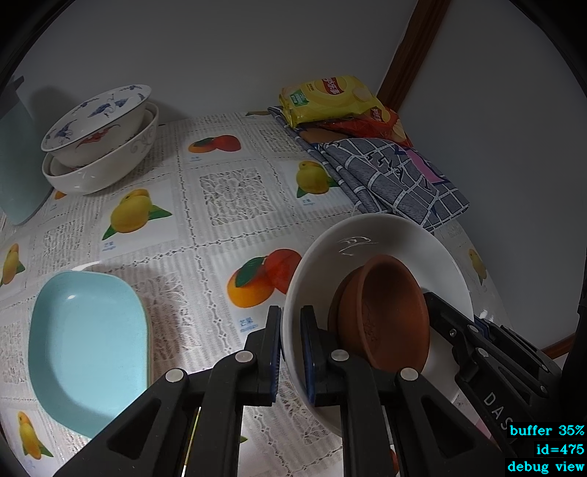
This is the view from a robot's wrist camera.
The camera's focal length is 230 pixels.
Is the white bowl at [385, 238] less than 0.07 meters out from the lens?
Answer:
nope
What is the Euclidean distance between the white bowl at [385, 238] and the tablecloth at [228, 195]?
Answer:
about 0.198 meters
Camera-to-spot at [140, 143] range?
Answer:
about 0.203 meters
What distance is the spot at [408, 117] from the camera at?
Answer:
about 0.491 meters
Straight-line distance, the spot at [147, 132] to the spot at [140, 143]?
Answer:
about 0.019 meters
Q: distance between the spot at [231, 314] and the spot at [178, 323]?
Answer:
about 0.050 meters
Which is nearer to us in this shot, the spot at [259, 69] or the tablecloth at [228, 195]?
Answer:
the tablecloth at [228, 195]
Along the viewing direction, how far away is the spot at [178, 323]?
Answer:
about 0.177 meters
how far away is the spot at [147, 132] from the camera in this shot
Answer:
about 0.208 meters
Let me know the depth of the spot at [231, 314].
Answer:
about 0.194 meters
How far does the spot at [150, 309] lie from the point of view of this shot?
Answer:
about 0.175 meters
